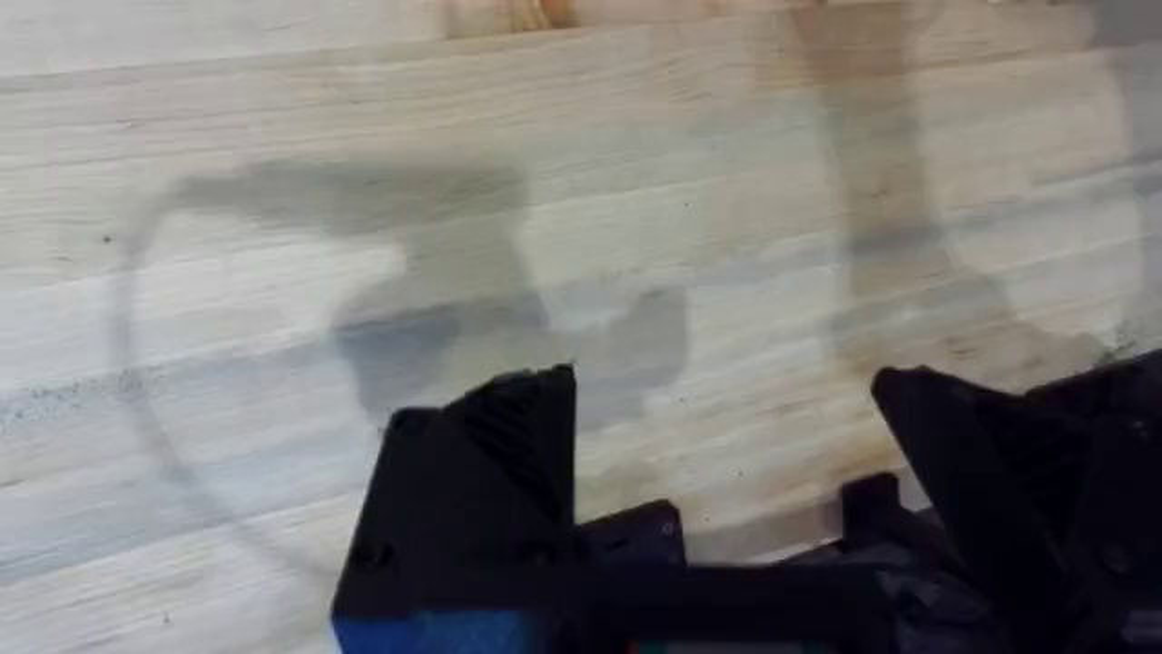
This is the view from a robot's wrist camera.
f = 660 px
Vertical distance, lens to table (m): 0.369
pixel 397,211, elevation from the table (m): 0.000
